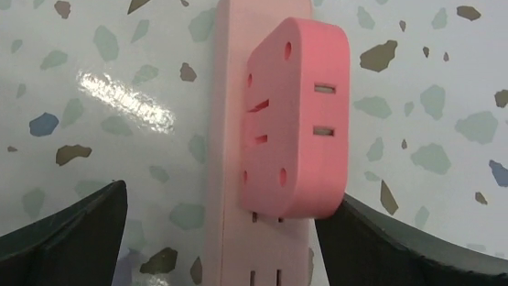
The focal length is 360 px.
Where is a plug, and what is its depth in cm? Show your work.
Position in the image: (297, 77)
Opposite edges: (293, 218), (297, 19)
Span in the image = √((297 − 293)² + (218 − 19)²) = 199 px
Physical span ≈ 6.2 cm
Distance from the camera = focal length × physical span / span in the image = 360 × 6.2 / 199 = 11.2 cm
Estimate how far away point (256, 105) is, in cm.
14.0
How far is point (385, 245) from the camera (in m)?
0.083
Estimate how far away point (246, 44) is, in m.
0.160
